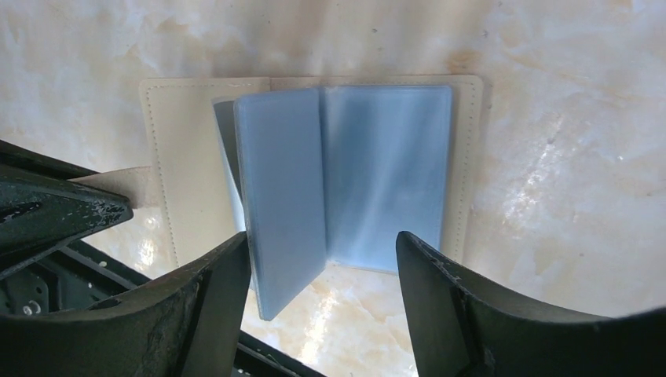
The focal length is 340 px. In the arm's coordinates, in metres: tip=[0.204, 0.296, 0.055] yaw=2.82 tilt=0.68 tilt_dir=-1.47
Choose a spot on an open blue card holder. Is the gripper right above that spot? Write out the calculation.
Open blue card holder: at (345, 181)
Going straight down, the gripper lands at: (344, 215)
Gap right in the picture ≈ 0.001 m
Gap up in the picture ≈ 0.019 m
Picture right, in the arm's axes = (cos(yaw), sin(yaw)) = (cos(2.82), sin(2.82)) = (-0.949, 0.316)
Picture up, in the arm's axes = (-sin(yaw), cos(yaw)) = (-0.316, -0.949)
Move = gap right × picture right + gap up × picture up = 0.001 × (-0.949, 0.316) + 0.019 × (-0.316, -0.949) = (-0.007, -0.018) m
New position = tip + move = (0.204, 0.296) + (-0.007, -0.018) = (0.197, 0.278) m
Distance to move = √((-0.007)² + (-0.018)²) = 0.019 m
Lined up (within 0.02 m)? 0.019 < 0.02, so yes
